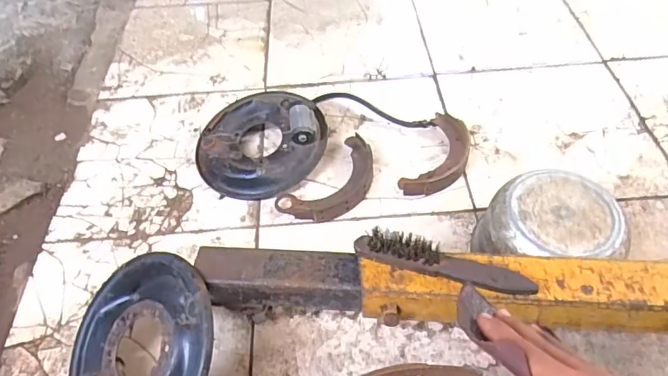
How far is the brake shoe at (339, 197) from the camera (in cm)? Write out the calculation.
Edge pixels: (282, 213), (366, 142)
Physical span across the line of sight ≈ 21.3 cm
Apparent span = √((366 − 282)² + (213 − 142)²) = 110 px
Focal length ≈ 500 px
Depth = focal length × physical span ÷ apparent span = 500 × 21.3 ÷ 110 = 96.8 cm
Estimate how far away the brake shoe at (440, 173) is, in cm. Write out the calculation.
Edge pixels: (455, 117), (411, 196)
Physical span across the line of sight ≈ 18.0 cm
Apparent span = √((455 − 411)² + (196 − 117)²) = 90 px
Depth = focal length × physical span ÷ apparent span = 500 × 18.0 ÷ 90 = 100.0 cm
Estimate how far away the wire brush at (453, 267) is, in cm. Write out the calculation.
Edge pixels: (354, 241), (538, 286)
Physical span across the line of sight ≈ 24.5 cm
Apparent span = √((538 − 354)² + (286 − 241)²) = 189 px
Depth = focal length × physical span ÷ apparent span = 500 × 24.5 ÷ 189 = 64.8 cm
